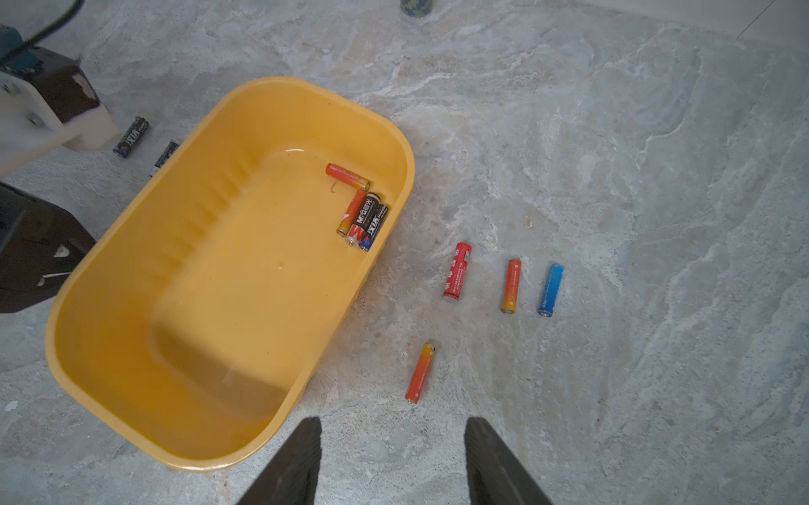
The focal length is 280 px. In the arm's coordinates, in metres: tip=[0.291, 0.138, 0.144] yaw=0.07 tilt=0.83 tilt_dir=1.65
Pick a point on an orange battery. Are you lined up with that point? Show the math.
Orange battery: pixel (420, 372)
Going straight down, the gripper lands at: (394, 404)
Error right in the picture ≈ 0.020 m
Error up in the picture ≈ 0.022 m
Picture right, in the arm's axes = (cos(yaw), sin(yaw)) = (cos(0.07), sin(0.07)) = (0.998, 0.070)
Picture up, in the arm's axes = (-sin(yaw), cos(yaw)) = (-0.070, 0.998)
Move = error right · picture right + error up · picture up = 0.020 · (0.998, 0.070) + 0.022 · (-0.070, 0.998) = (0.018, 0.023) m
Target = tip + move = (0.291, 0.138) + (0.018, 0.023) = (0.309, 0.161) m
Length of the move = √(0.018² + 0.023²) = 0.029 m
Lined up (within 0.02 m)? 0.029 ≥ 0.02, so no
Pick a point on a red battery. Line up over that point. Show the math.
Red battery: pixel (456, 270)
Going straight down, the gripper lands at: (394, 404)
Error right in the picture ≈ 0.053 m
Error up in the picture ≈ 0.099 m
Picture right, in the arm's axes = (cos(yaw), sin(yaw)) = (cos(0.07), sin(0.07)) = (0.998, 0.070)
Picture up, in the arm's axes = (-sin(yaw), cos(yaw)) = (-0.070, 0.998)
Move = error right · picture right + error up · picture up = 0.053 · (0.998, 0.070) + 0.099 · (-0.070, 0.998) = (0.046, 0.103) m
Target = tip + move = (0.291, 0.138) + (0.046, 0.103) = (0.337, 0.241) m
Length of the move = √(0.046² + 0.103²) = 0.113 m
Already lined up (within 0.02 m)? 0.113 ≥ 0.02, so no
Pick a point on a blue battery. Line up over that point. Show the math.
Blue battery: pixel (550, 290)
Going straight down, the gripper lands at: (394, 404)
Error right in the picture ≈ 0.132 m
Error up in the picture ≈ 0.084 m
Picture right, in the arm's axes = (cos(yaw), sin(yaw)) = (cos(0.07), sin(0.07)) = (0.998, 0.070)
Picture up, in the arm's axes = (-sin(yaw), cos(yaw)) = (-0.070, 0.998)
Move = error right · picture right + error up · picture up = 0.132 · (0.998, 0.070) + 0.084 · (-0.070, 0.998) = (0.126, 0.093) m
Target = tip + move = (0.291, 0.138) + (0.126, 0.093) = (0.417, 0.231) m
Length of the move = √(0.126² + 0.093²) = 0.157 m
Already lined up (within 0.02 m)? 0.157 ≥ 0.02, so no
